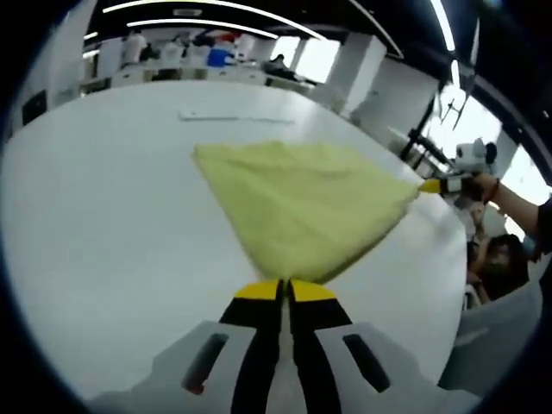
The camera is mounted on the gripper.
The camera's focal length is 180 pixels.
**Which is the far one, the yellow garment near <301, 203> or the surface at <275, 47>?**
the surface at <275, 47>

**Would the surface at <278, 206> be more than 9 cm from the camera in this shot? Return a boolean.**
true

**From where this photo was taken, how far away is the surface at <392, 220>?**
23.5 cm

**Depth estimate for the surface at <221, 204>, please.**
17.6 cm

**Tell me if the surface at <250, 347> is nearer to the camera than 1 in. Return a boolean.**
false

